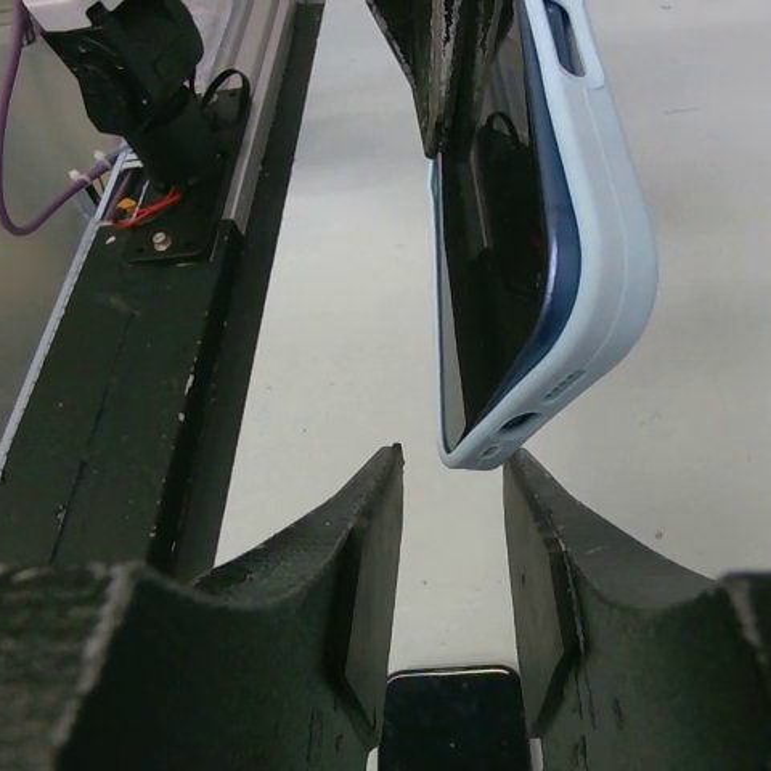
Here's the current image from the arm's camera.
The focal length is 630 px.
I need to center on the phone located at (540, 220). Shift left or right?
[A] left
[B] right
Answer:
B
